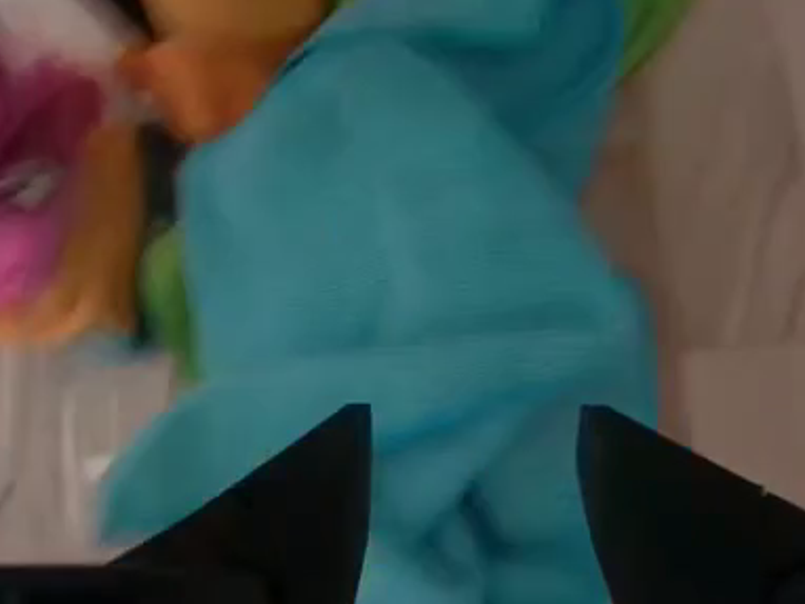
Prompt: Is the end effector offset to the right relative to the blue towel near x=414, y=291?
A: Yes
B: No
Response: A

Prompt: After the gripper moves 5 in in its pointing direction, are the fingertips short of the point level with the blue towel near x=414, y=291?
A: Yes
B: No
Response: B

